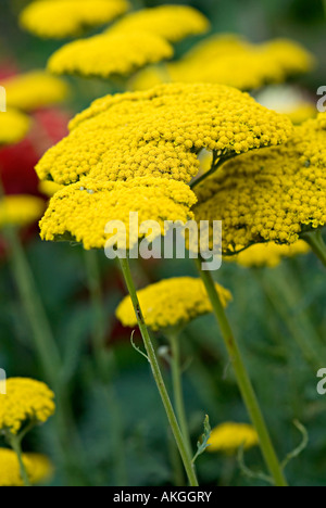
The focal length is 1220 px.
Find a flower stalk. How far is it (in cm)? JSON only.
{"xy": [159, 373], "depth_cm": 55.3}
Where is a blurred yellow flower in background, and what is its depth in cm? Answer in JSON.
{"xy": [171, 303], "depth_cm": 66.7}
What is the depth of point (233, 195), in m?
0.604
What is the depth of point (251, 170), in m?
0.613
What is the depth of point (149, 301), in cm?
67.6
